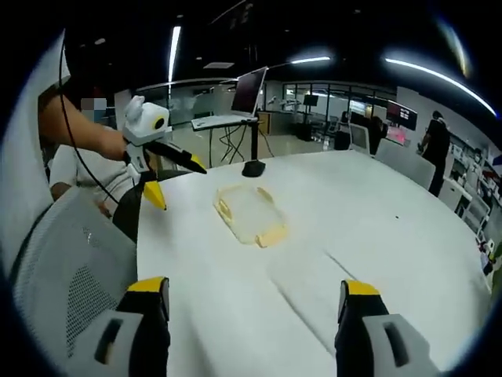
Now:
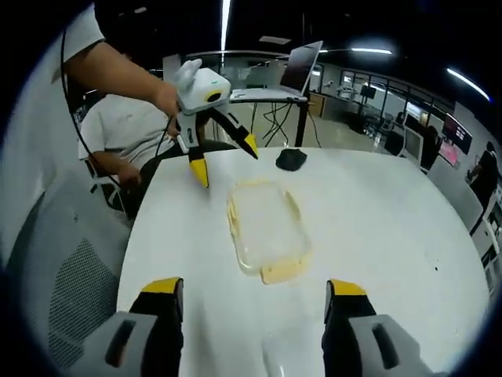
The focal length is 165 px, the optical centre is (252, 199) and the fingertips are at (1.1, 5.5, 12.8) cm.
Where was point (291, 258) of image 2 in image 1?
[276, 227]
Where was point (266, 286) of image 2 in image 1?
[263, 248]
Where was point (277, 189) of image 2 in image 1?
[250, 188]
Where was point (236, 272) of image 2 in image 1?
[238, 245]
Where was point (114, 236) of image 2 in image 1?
[122, 249]
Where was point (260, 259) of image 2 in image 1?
[253, 233]
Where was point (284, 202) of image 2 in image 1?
[258, 194]
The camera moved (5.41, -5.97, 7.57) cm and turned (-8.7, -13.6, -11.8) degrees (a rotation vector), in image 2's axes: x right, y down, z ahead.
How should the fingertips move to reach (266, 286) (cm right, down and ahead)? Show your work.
In image 1: (263, 248)
Lens distortion: too large to triangulate
Depth ≈ 18.7 cm
Right of the camera ≈ 1.8 cm
Down from the camera ≈ 10.8 cm
Offset = (right, down, depth) − fingertips = (1.8, 10.8, 18.7) − (1.1, 5.5, 12.8) = (0.7, 5.3, 5.9) cm
Would the fingertips close on that exact spot? no
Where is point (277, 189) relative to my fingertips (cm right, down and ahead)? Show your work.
In image 1: (250, 188)
Lens distortion: small
Corrected for the turn = (250, 188) rotated by (8.7, 13.6, 11.8) degrees = (295, 166)
Parallax in y = 166 − 189 = -23 px
Pixels from centre = 166 − 199 = -33 px
Depth = (focal length × move down − pixels from centre × move ahead) / parallax = (165 × (-5.97) − (-33) × 7.57) / (-23) = (-985.05 − (-249.81)) / (-23) = -735.24 / (-23) = 32.0 cm
Right of the camera = (x − centre x) × depth / focal length = (277 − 252) × 32.0 / 165 = 4.8 cm
Down from the camera = (y − centre y) × depth / focal length = (189 − 199) × 32.0 / 165 = -1.9 cm
Offset = (right, down, depth) − fingertips = (4.8, -1.9, 32.0) − (1.1, 5.5, 12.8) = (3.7, -7.4, 19.2) cm
Would the fingertips close on that exact spot? no
